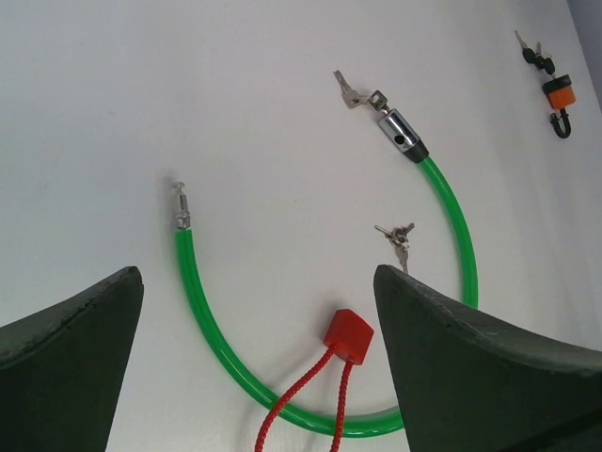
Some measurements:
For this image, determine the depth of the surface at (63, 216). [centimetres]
24.1 centimetres.
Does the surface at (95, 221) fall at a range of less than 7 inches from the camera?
No.
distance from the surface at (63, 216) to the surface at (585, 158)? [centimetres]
69.2 centimetres.
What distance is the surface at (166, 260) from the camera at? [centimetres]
26.8 centimetres.
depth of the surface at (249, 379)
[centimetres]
27.0 centimetres.
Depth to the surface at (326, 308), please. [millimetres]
329 millimetres.
